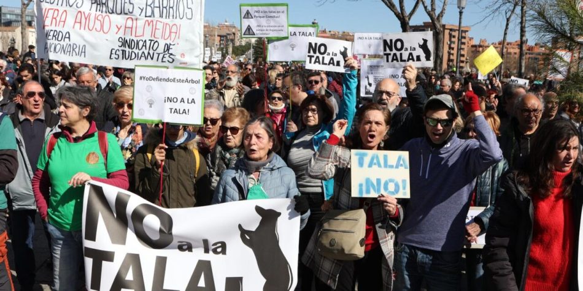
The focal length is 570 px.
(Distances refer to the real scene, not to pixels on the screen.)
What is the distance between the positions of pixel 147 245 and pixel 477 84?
6.64 metres

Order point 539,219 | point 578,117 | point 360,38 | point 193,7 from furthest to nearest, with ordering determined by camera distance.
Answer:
point 360,38 → point 193,7 → point 578,117 → point 539,219

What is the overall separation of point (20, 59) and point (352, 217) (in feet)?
69.7

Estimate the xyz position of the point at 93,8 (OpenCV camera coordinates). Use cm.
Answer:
(-187, -129, 537)

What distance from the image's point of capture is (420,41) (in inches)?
271

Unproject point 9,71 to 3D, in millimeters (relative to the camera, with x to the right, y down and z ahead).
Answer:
(-6959, -1817, 14008)

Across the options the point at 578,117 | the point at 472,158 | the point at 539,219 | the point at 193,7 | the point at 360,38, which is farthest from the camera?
the point at 360,38

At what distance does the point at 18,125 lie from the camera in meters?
5.48

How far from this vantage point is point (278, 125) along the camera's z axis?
6.66 m

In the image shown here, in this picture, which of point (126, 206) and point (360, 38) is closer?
point (126, 206)

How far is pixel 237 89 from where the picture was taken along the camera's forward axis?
11.0 metres

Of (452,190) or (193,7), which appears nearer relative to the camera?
(452,190)

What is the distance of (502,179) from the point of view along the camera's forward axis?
3236 mm

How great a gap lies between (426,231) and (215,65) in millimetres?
17320

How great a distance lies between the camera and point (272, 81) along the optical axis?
12398 mm

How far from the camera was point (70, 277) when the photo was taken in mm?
4164

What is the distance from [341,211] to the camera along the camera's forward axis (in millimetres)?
3883

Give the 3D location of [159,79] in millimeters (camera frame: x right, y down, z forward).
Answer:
(-1068, -533, 4605)

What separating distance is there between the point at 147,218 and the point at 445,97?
2236 mm

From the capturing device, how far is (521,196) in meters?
3.05

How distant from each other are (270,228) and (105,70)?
27.5 ft

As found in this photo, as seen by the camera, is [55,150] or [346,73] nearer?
[55,150]

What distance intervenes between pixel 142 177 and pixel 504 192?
2.73 m
